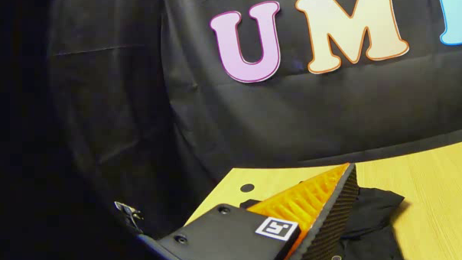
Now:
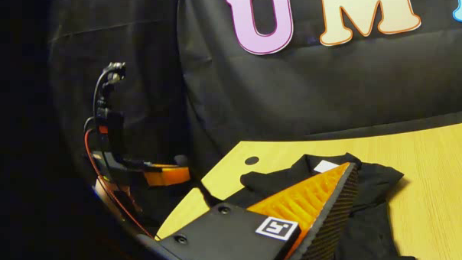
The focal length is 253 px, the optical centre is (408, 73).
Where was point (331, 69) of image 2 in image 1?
[320, 97]
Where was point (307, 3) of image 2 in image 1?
[293, 30]
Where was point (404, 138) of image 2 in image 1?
[399, 161]
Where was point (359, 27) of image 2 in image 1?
[347, 54]
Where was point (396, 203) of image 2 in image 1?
[400, 225]
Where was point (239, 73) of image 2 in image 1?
[227, 101]
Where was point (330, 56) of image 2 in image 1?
[318, 83]
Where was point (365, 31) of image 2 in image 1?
[353, 58]
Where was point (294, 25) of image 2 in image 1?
[281, 53]
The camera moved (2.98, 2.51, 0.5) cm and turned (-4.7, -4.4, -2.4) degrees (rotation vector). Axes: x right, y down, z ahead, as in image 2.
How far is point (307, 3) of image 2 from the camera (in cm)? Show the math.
Same point in image 1: (293, 30)
Lens distortion: too large to triangulate
Depth ≈ 78.7 cm
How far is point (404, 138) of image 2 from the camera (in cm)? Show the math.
Same point in image 1: (399, 161)
Lens distortion: too large to triangulate
Depth ≈ 71.8 cm
